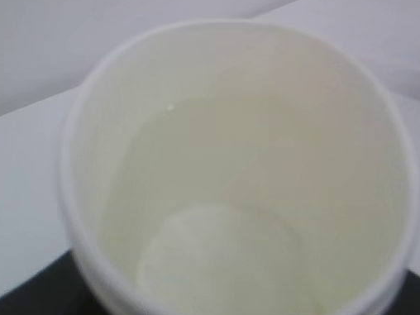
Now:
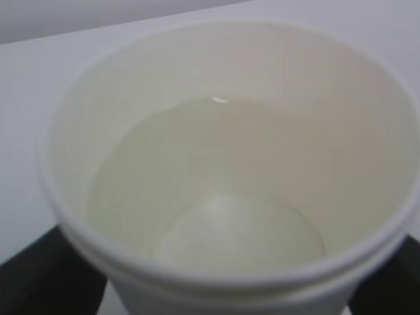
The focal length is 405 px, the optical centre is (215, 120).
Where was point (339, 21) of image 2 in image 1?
[32, 151]
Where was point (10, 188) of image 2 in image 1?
out of view
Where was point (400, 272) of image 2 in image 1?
on the gripper
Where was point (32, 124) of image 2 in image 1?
out of view
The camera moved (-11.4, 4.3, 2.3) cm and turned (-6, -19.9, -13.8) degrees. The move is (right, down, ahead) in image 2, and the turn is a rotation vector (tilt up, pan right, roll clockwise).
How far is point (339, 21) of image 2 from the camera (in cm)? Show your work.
Match in image 1: (32, 151)
Lens distortion: small
Without the rotation = (32, 151) rotated by (6, 19.9, 13.8) degrees = (185, 83)
Parallax in x = 185 − 339 = -154 px
Pixels from centre = 185 − 215 = -30 px
Depth = (focal length × move right − pixels from centre × move ahead) ÷ parallax = (405 × (-11.4) − (-30) × 2.3) ÷ (-154) = (-4617 − (-69)) ÷ (-154) = -4548 ÷ (-154) = 29.5 cm
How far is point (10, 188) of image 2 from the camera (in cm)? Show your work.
Match in image 1: out of view, so can't triangulate
Estimated depth ≈ 17.9 cm
